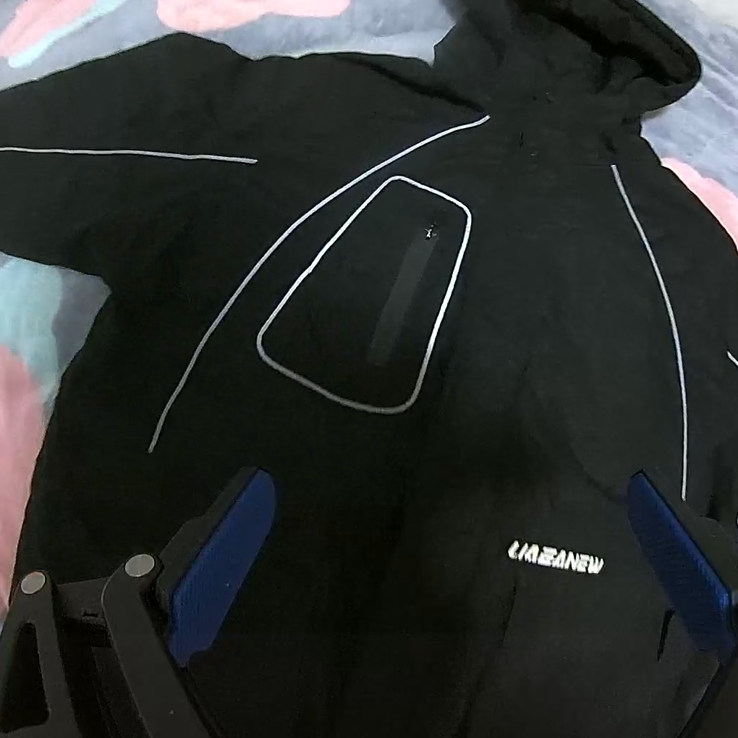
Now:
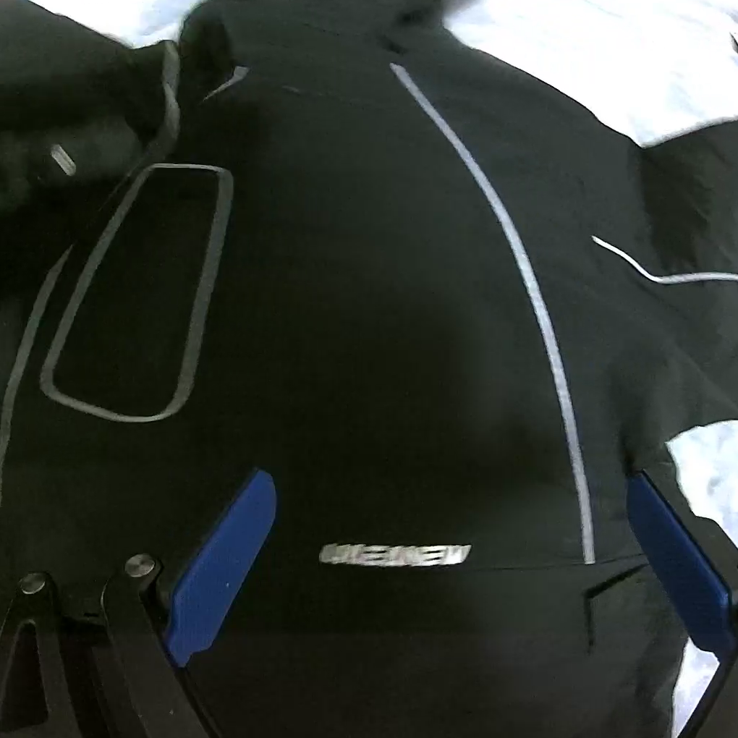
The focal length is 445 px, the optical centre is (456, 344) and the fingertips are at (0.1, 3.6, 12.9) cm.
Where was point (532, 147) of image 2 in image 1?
[694, 263]
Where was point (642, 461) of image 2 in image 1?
[722, 522]
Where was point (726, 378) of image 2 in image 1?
out of view
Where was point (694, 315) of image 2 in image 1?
out of view
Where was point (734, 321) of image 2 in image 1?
out of view
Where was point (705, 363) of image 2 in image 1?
out of view
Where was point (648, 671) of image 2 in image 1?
[686, 684]
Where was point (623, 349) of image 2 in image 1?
[728, 435]
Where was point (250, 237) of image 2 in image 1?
[484, 274]
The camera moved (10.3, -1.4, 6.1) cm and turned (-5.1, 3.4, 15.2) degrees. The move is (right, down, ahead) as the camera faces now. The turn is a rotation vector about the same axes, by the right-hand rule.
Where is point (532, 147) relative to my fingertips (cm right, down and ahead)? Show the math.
Same point in image 1: (694, 263)
Lens distortion: too large to triangulate
Depth by eye: about 27.5 cm
Right of the camera: about 5.1 cm
Down from the camera: about -13.2 cm
Offset = (right, down, depth) - fingertips = (5.1, -13.2, 27.5) - (0.1, 3.6, 12.9) = (5.0, -16.8, 14.6) cm
Between the fingers? no
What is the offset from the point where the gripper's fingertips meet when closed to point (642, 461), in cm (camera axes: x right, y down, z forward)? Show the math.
Same point in image 1: (722, 522)
Lens distortion: too large to triangulate
Depth by eye: about 24.2 cm
Right of the camera: about 11.1 cm
Down from the camera: about 7.0 cm
Offset = (right, down, depth) - fingertips = (11.1, 7.0, 24.2) - (0.1, 3.6, 12.9) = (11.0, 3.4, 11.3) cm
Between the fingers? no
